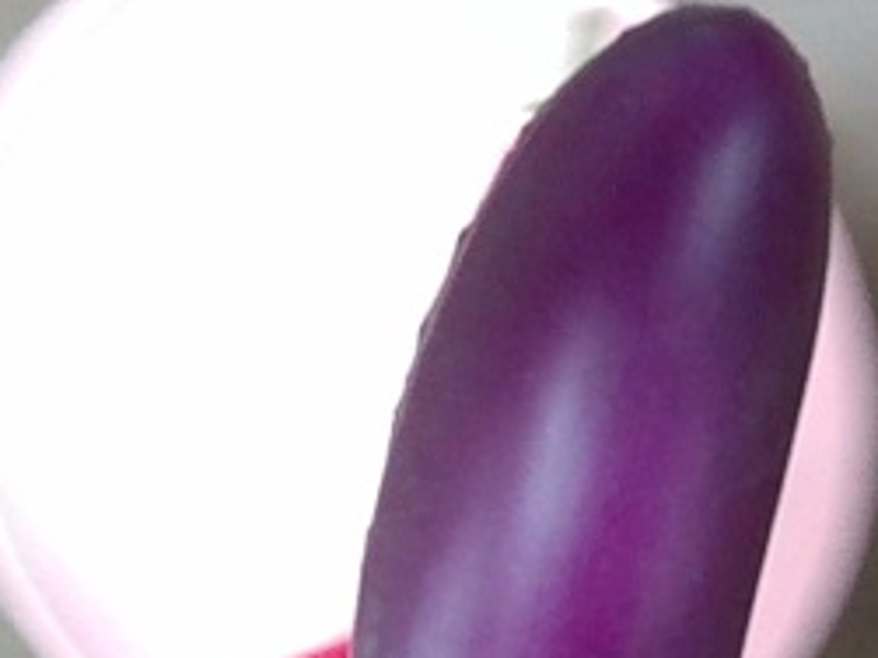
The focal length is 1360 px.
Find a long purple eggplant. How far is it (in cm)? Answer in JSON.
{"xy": [613, 358], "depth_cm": 11.9}
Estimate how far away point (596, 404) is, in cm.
11.9
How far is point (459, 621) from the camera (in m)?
0.123
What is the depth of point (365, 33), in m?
0.269
